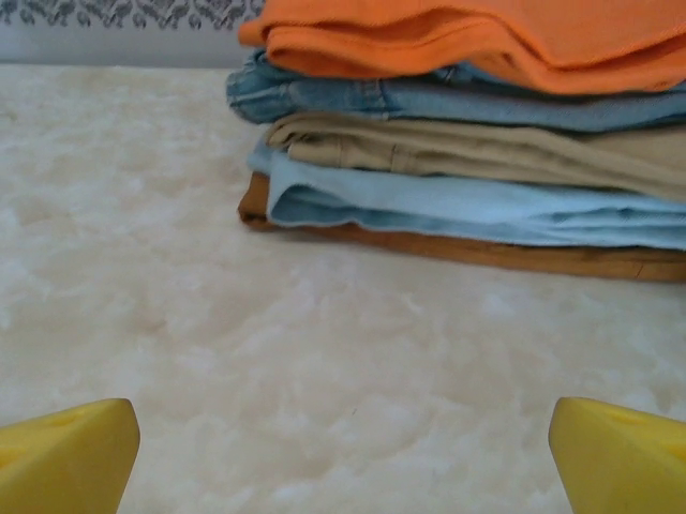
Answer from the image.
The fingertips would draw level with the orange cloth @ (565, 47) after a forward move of 17.0 centimeters.
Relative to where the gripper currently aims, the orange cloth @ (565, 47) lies 11.3 centimeters to the right and 7.8 centimeters up.
